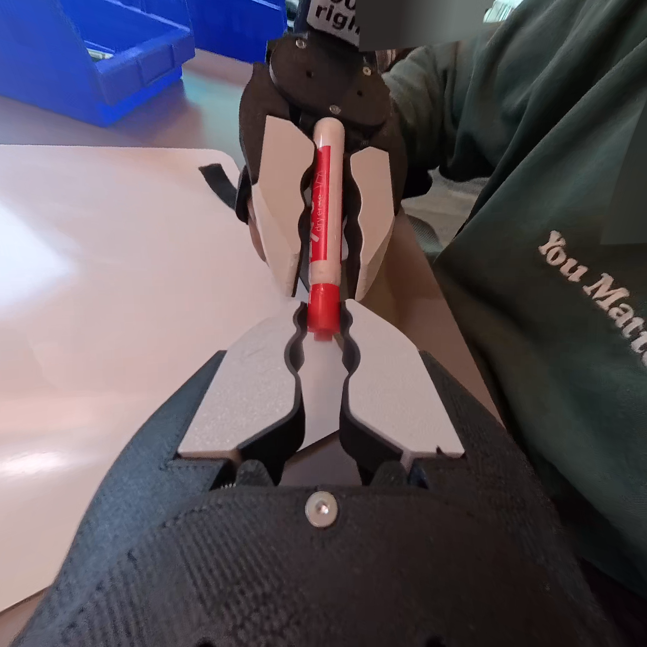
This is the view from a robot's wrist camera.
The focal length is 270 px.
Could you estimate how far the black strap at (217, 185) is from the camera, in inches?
10.7in.
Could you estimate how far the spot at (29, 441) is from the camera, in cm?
13.1cm.
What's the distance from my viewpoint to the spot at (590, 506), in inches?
6.7in.
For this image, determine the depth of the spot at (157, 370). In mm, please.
163mm.
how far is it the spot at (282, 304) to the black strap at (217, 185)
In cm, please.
15.5cm.
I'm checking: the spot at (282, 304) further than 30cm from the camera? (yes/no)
No.
